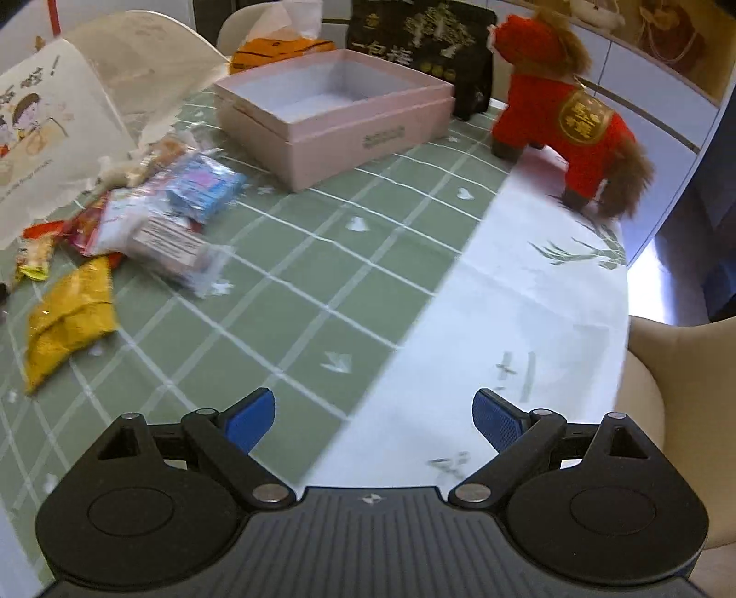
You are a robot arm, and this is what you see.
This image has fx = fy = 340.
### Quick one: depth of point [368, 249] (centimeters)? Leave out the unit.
24.2

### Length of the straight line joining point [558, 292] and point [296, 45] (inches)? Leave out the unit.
18.6

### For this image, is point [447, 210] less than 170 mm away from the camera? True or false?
false

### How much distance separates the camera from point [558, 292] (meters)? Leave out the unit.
0.225

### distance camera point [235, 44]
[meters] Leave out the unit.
0.851

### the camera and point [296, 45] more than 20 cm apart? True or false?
true

